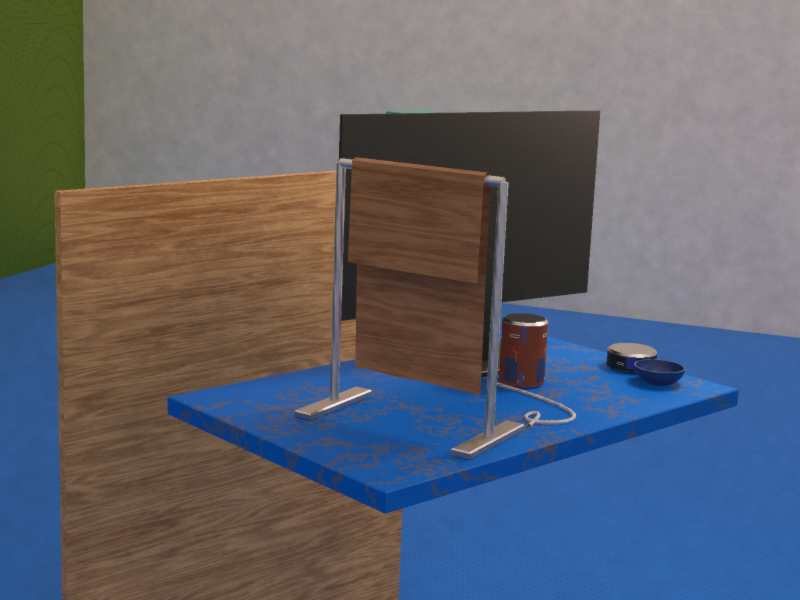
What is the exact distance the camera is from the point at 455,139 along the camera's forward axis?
215.7cm

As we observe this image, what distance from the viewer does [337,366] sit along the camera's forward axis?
1977 mm

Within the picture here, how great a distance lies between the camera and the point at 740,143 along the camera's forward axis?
5.394 m

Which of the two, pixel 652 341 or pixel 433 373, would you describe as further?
pixel 652 341

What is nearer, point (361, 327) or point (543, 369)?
point (361, 327)

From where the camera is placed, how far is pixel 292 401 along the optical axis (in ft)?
6.615

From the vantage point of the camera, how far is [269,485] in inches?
102.18

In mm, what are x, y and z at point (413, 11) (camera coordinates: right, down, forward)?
(59, -1258, 5760)

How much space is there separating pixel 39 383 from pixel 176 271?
2237 millimetres

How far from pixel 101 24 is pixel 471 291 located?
192.35 inches

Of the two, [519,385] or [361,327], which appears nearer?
[361,327]

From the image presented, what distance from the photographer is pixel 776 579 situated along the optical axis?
3.113 metres

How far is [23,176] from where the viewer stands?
6026 millimetres

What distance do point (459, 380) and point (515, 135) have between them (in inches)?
20.86

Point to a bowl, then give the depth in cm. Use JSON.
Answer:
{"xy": [659, 371], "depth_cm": 222.7}

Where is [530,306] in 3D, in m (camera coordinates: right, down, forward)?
(0.576, 0.029, 5.835)

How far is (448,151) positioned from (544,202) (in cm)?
23.1

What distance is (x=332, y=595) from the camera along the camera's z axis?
9.094 feet
